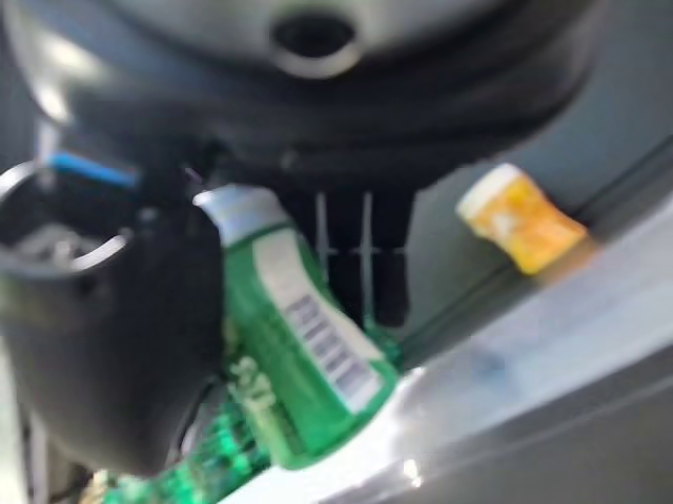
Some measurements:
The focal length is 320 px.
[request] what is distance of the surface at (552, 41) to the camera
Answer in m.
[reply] About 0.046 m.
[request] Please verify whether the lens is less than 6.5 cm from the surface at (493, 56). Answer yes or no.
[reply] Yes.
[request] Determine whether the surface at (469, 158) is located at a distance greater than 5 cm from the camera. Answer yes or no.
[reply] Yes.
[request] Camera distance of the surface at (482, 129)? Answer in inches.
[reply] About 2.4 in.
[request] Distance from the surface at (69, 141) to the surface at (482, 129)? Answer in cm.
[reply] About 7.8 cm.
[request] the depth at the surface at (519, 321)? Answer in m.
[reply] About 0.127 m.
